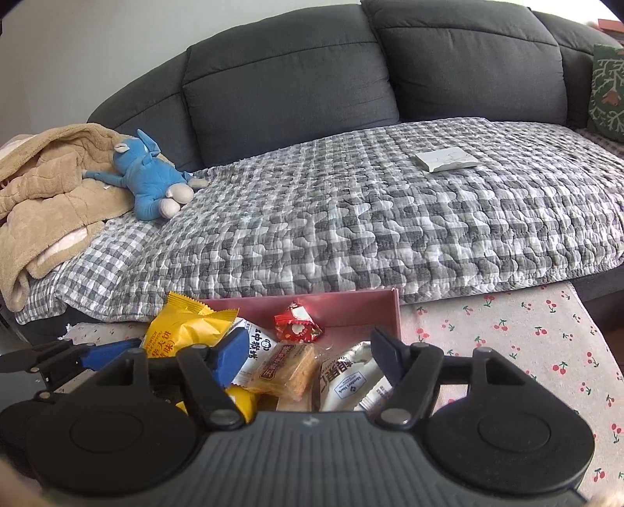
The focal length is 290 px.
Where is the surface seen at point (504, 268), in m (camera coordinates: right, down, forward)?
(0.197, 0.004, 0.247)

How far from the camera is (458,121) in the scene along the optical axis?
57.9 cm

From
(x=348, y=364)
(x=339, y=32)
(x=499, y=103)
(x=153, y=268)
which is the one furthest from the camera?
(x=339, y=32)

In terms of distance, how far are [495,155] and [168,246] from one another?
1.728 feet

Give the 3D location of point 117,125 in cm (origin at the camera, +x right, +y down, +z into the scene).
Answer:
(-66.9, -48.4, 75.8)

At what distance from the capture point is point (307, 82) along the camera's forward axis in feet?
2.077

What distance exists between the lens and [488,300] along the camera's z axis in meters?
0.259

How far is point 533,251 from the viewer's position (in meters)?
0.242

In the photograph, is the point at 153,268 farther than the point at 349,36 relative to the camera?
No

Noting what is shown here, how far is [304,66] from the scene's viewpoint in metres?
0.624

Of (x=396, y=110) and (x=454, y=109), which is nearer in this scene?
(x=454, y=109)

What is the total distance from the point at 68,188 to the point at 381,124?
0.889 metres

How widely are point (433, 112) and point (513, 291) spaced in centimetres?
56.5

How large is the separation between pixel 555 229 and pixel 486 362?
286 mm

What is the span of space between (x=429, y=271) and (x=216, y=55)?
83.0 cm

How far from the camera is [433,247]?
0.883 ft

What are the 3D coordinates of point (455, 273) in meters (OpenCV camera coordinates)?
(0.142, 0.008, 0.258)

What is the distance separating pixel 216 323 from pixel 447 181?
0.298m

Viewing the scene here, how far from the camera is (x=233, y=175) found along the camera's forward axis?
0.619 m

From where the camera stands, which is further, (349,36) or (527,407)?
(349,36)

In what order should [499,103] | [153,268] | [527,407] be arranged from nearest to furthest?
[527,407]
[153,268]
[499,103]

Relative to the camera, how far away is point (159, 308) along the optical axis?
0.348 m

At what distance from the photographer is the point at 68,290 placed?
401 millimetres
